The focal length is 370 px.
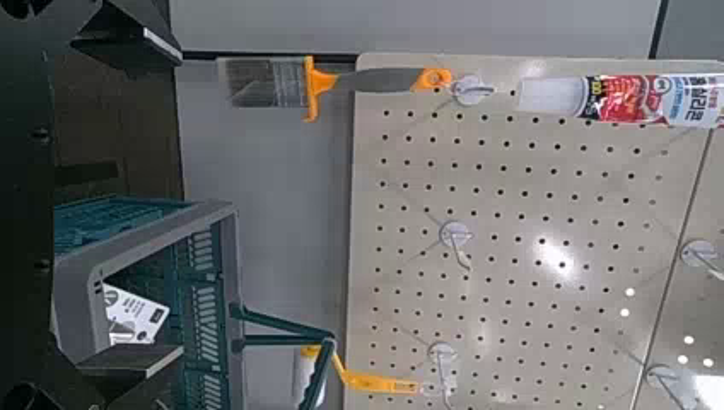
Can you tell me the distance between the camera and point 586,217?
44.5cm

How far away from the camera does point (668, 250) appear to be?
1.449ft

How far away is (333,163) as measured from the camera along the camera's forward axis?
505mm

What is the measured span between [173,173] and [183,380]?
0.905 ft

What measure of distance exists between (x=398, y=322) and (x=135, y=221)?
0.344 meters

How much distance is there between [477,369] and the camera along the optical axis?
0.514m

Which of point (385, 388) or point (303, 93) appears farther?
point (385, 388)

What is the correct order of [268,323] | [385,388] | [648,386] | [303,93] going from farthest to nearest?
1. [648,386]
2. [385,388]
3. [268,323]
4. [303,93]

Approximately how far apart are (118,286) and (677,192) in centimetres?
66.2

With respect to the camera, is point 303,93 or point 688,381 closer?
point 303,93

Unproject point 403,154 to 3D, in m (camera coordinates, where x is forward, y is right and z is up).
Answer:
(0.458, 0.048, 0.068)

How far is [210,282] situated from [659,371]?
576mm

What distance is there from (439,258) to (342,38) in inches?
12.18

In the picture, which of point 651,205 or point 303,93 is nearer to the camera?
point 303,93

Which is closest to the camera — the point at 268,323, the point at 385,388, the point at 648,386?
the point at 268,323

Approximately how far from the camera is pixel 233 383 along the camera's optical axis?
1.455 feet

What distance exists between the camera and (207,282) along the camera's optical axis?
419 millimetres

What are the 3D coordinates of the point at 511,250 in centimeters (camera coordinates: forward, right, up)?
(46.7, 18.5, -5.2)

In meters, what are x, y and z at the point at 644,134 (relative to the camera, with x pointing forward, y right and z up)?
(0.415, 0.316, 0.085)

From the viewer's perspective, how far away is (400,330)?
514 mm

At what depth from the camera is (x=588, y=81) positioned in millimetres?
324

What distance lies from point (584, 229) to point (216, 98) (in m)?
0.506

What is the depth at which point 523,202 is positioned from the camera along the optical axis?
0.451 metres
